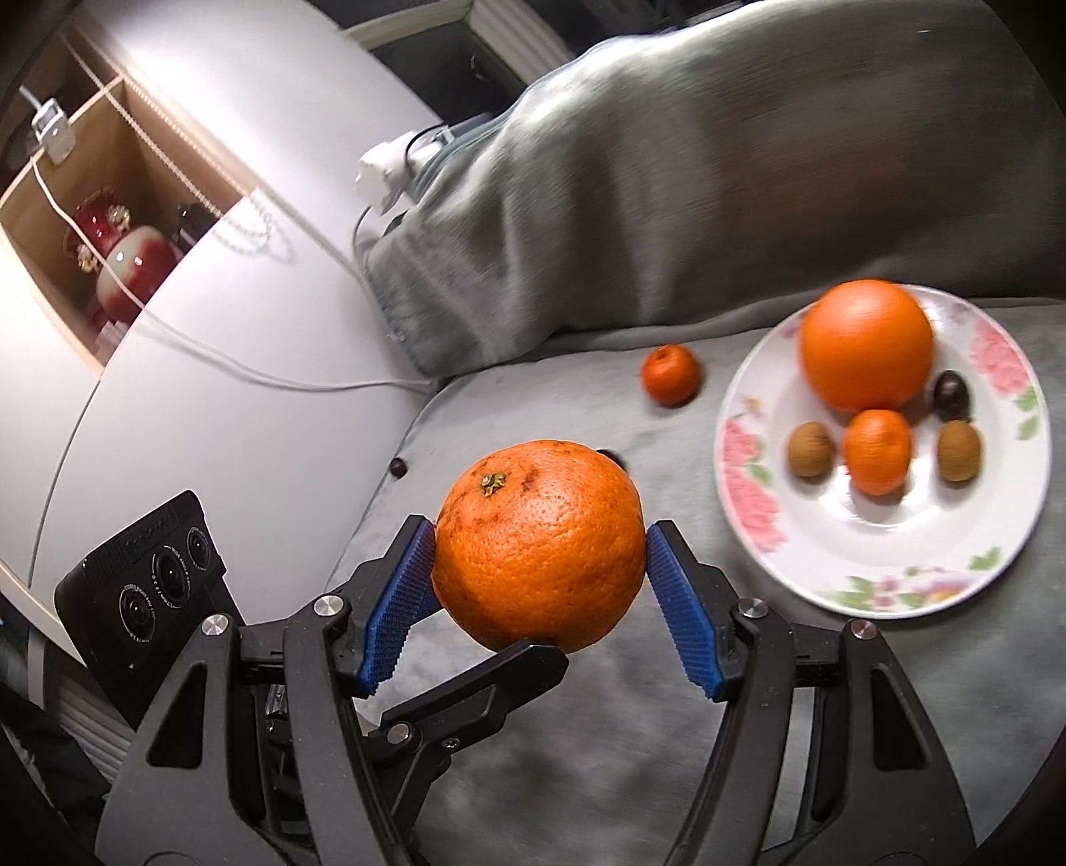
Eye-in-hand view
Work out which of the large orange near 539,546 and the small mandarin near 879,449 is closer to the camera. large orange
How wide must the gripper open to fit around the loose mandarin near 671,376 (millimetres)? 41
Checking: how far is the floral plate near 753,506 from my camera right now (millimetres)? 163
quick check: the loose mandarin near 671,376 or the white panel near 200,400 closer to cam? loose mandarin
